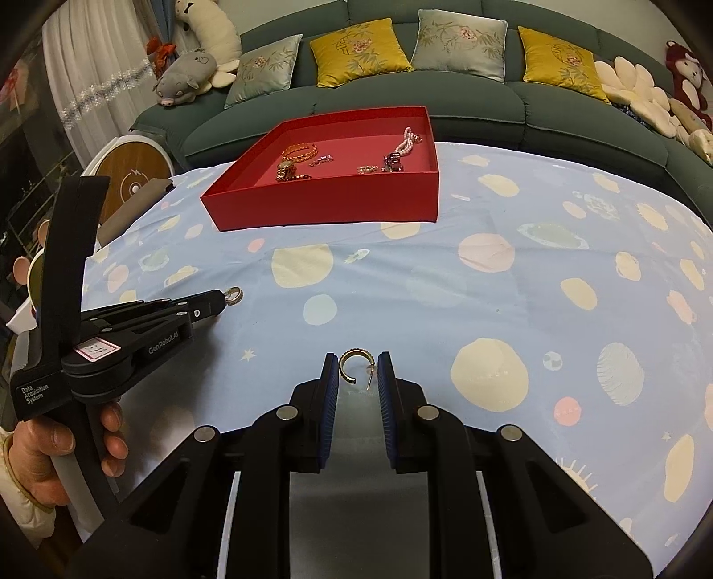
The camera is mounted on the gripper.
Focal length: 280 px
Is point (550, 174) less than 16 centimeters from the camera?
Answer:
no
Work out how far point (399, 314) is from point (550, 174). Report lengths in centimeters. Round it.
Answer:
28 centimeters
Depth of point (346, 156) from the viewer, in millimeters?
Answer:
353 millimeters
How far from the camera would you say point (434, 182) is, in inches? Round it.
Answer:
8 inches
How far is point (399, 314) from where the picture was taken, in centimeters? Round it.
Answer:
18 centimeters
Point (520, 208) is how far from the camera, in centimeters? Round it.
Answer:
23 centimeters
